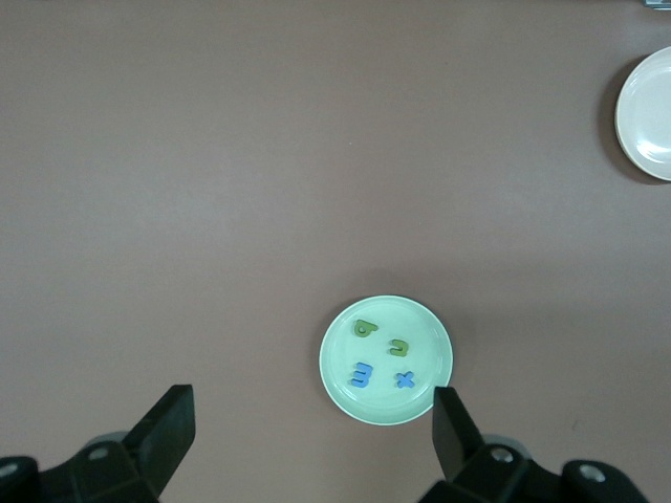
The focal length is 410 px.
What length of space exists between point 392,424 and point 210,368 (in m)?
0.300

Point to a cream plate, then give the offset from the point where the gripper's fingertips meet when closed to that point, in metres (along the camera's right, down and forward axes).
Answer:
(650, 100), offset (0.483, -0.299, 0.447)

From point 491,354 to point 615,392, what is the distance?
0.214m

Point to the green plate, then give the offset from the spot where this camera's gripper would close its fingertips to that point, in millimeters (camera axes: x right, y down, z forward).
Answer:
[432,355], offset (155, 92, 464)

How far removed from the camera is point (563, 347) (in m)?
0.639

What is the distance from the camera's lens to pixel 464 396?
2.101 feet

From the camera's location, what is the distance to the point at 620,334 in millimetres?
639

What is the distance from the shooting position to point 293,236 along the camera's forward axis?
0.621m

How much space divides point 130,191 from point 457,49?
0.539 meters

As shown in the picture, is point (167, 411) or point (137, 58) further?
point (137, 58)

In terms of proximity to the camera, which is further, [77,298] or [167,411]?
[77,298]

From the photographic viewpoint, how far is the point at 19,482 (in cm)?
9.4

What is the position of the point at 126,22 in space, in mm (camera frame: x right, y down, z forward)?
(-315, -347, 598)

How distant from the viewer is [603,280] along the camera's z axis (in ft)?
2.081

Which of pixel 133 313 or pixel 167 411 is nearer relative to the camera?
pixel 167 411

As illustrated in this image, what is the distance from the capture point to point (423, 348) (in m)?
0.628

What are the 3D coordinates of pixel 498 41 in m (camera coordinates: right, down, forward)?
(0.242, -0.326, 0.611)

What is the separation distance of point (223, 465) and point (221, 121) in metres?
0.538

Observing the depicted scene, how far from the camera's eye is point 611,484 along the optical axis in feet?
0.300
